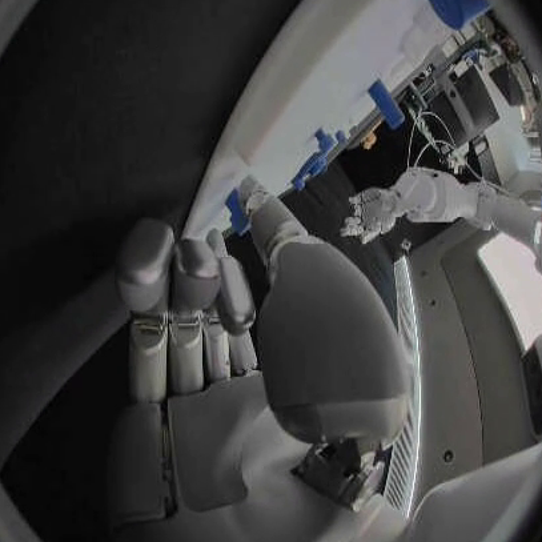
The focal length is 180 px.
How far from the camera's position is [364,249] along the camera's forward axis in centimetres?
185.0

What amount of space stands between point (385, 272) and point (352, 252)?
38.22 inches

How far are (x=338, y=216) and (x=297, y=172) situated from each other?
154.3 cm

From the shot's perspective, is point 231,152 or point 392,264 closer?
point 231,152

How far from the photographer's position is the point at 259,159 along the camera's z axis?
0.271 ft

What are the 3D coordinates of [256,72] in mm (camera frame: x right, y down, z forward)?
(-5, -63, 55)

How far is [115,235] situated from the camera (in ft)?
0.218

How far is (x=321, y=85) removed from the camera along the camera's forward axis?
0.063 m

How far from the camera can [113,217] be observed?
59 millimetres

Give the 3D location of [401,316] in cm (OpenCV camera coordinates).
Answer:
(176.1, 48.2, 203.8)

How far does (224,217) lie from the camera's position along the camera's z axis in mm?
173

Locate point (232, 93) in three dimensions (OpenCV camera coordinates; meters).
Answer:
(-0.015, -0.060, 0.061)

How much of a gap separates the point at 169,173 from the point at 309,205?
1386 mm

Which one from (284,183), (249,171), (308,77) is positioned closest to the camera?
(308,77)

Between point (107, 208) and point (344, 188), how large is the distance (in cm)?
238.3

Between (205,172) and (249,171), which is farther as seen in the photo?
(249,171)

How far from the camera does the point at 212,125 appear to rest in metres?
0.069

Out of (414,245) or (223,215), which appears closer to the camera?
(223,215)

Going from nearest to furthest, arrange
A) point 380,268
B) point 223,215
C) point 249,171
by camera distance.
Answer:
point 249,171 < point 223,215 < point 380,268

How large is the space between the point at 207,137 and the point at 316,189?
5.261 feet

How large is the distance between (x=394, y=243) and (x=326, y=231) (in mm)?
1889

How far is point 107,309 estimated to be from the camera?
106mm

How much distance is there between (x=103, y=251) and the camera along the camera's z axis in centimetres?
6.5
